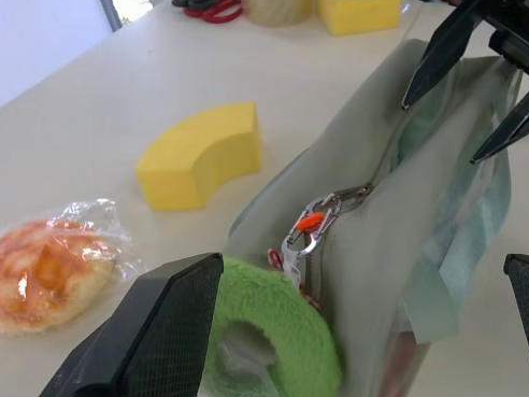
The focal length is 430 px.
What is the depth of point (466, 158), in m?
0.198
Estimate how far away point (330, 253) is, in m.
0.154
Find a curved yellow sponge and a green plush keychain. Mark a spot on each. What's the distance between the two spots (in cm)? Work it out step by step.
Curved yellow sponge: pixel (199, 156), depth: about 35.5 cm
Green plush keychain: pixel (273, 344), depth: about 13.6 cm
Gap across the image: about 13.7 cm
Depth gap = 35.5 - 13.6 = 21.9 cm
Total distance = sqrt(gap across the image^2 + depth gap^2) = sqrt(13.7^2 + 21.9^2) = 25.8 cm
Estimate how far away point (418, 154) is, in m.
0.183
